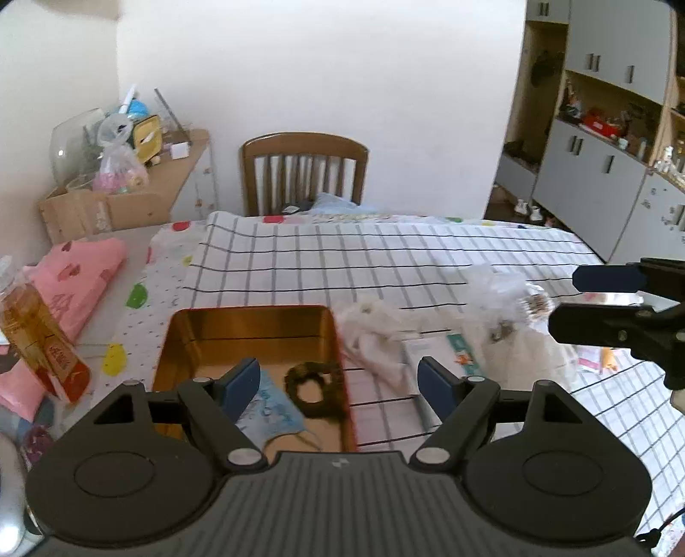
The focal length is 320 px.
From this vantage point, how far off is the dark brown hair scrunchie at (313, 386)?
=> Looks like 330 millimetres.
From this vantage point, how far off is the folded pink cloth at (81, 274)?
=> Looks like 412 millimetres.
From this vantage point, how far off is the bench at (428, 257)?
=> Looks like 545 millimetres.
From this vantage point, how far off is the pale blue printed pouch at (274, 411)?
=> Looks like 289 millimetres.
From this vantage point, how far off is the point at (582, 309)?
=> Looks like 108 millimetres.
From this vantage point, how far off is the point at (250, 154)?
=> Looks like 1044 millimetres.
